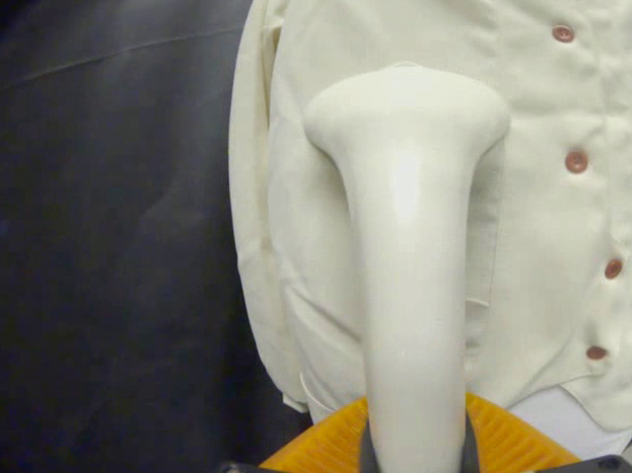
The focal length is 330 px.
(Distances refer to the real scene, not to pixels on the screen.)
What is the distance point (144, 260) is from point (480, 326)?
33.2cm

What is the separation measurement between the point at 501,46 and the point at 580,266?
170 millimetres

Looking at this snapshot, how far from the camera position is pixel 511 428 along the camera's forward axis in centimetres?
8.2

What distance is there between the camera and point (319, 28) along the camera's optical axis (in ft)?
0.56

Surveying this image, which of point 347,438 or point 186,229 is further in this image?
point 186,229

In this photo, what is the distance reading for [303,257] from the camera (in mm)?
215

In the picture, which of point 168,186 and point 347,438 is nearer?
point 347,438

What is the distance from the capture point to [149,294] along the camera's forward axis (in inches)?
13.17

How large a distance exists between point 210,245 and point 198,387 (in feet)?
0.66

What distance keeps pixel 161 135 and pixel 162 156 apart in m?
0.03

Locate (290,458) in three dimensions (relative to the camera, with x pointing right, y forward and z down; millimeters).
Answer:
(-16, 86, 80)

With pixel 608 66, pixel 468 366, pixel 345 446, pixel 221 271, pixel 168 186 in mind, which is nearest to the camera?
pixel 345 446

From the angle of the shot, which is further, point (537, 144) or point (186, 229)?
point (186, 229)

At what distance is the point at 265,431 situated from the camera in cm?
42.0

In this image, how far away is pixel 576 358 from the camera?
0.17 m

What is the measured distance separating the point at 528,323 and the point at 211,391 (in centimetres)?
37.8

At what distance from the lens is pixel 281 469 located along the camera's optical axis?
0.258ft

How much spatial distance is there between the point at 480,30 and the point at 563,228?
15.3cm

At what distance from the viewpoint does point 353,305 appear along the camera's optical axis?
0.712ft

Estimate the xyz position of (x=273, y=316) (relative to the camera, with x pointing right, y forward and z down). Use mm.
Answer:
(-37, 264, 73)

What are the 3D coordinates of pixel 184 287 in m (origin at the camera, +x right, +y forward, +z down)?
(-0.155, 0.358, 0.061)

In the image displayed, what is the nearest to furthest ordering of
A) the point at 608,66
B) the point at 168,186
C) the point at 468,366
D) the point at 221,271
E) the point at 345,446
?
the point at 345,446 → the point at 608,66 → the point at 468,366 → the point at 168,186 → the point at 221,271

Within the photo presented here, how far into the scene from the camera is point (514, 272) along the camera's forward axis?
0.18 m
